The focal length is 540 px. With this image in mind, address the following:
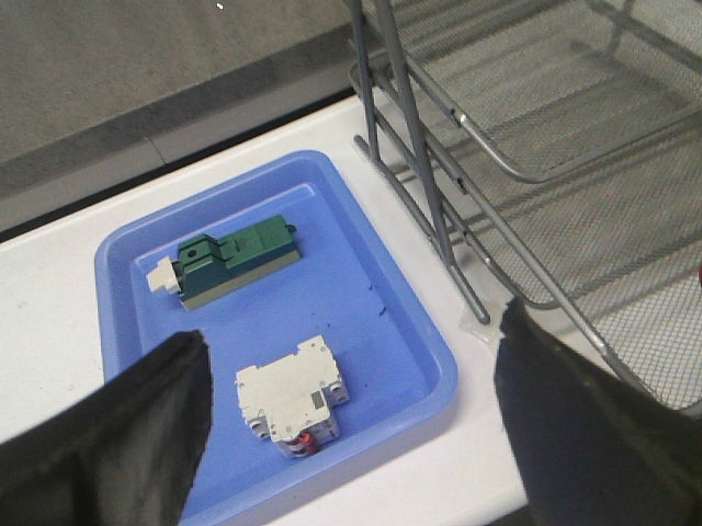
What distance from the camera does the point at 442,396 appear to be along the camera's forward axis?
14.89 inches

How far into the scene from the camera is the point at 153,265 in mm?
562

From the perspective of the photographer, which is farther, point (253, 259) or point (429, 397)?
point (253, 259)

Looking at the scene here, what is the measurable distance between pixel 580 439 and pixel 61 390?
51.4 centimetres

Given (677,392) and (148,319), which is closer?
(677,392)

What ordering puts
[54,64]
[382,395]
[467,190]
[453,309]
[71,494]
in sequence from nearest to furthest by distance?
[71,494]
[467,190]
[382,395]
[453,309]
[54,64]

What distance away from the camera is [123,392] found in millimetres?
83

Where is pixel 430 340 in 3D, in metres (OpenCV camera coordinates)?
(0.060, 0.077, 0.409)

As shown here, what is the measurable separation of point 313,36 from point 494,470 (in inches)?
18.98

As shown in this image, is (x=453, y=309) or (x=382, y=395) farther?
(x=453, y=309)

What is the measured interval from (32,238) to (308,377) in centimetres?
43.1

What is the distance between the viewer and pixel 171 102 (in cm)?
60.3

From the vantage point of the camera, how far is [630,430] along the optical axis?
0.237 ft

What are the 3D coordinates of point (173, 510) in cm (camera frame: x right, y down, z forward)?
(-3.1, 4.7, 9.4)

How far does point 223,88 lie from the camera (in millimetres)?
615

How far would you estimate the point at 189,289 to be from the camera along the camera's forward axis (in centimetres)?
49.6

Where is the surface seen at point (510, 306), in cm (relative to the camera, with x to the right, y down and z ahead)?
(3.3, 1.4, 11.3)

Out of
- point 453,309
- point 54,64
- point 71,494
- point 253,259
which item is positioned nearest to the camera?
point 71,494

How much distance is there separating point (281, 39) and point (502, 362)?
59.1cm

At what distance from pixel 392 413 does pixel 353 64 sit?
385 mm

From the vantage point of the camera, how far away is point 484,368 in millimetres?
420

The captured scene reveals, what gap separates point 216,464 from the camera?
0.409m

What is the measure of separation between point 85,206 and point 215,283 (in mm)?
264
